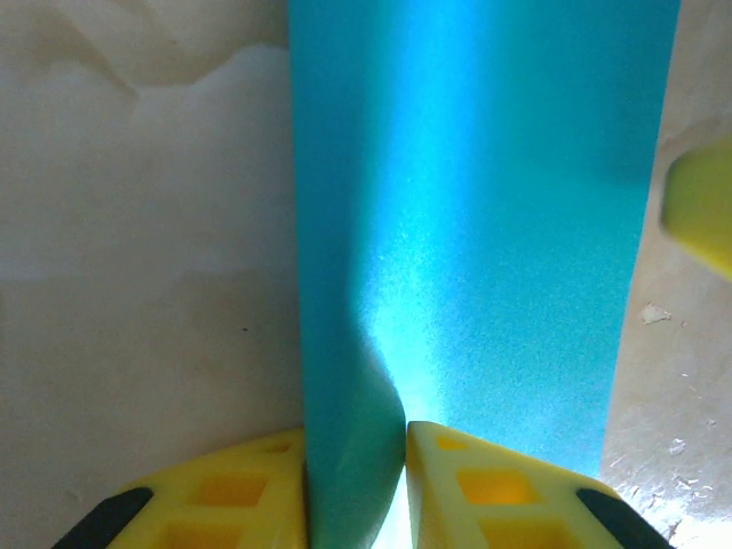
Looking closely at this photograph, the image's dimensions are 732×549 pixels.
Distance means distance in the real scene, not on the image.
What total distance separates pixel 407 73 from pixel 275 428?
6.8 centimetres

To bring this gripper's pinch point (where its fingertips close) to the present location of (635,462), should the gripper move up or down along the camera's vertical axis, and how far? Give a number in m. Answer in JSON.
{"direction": "down", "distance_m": 0.022}

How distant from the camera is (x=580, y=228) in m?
0.10

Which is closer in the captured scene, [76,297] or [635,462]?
[76,297]

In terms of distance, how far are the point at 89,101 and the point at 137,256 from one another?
0.90 inches

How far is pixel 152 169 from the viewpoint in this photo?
6.7 cm

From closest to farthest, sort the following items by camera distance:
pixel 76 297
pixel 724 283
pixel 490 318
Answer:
pixel 76 297
pixel 490 318
pixel 724 283

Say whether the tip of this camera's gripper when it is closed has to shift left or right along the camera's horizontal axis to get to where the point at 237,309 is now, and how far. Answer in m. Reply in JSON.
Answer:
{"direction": "left", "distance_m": 0.022}

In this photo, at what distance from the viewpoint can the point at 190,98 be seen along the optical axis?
66 mm

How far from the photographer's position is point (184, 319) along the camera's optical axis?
0.07m

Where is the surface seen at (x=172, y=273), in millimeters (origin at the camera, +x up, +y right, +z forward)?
(1, -30, 72)

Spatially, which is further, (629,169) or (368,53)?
(629,169)

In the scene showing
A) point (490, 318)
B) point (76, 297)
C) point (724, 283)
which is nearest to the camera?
point (76, 297)

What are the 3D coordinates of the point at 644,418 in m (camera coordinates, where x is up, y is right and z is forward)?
(-0.042, 0.085, 0.133)

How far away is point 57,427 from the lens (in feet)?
0.23

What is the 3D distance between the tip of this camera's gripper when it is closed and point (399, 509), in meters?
0.02

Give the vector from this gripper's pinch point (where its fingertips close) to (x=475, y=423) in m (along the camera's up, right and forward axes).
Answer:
(0.001, 0.026, 0.008)

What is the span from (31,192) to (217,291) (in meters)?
0.03

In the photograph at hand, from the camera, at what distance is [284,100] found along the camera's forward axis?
7.1 cm

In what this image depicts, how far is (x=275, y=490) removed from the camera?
0.213 ft

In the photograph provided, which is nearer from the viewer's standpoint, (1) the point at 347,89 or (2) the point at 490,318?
(1) the point at 347,89

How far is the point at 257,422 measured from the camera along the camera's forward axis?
85mm

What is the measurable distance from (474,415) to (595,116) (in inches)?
2.75

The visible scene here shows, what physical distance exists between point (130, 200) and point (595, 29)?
0.09 m

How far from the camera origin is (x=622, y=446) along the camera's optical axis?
13.2 cm

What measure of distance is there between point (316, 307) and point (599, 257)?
0.232 feet

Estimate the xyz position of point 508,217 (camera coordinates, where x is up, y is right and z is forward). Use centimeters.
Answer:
(1.2, 3.1, 9.2)
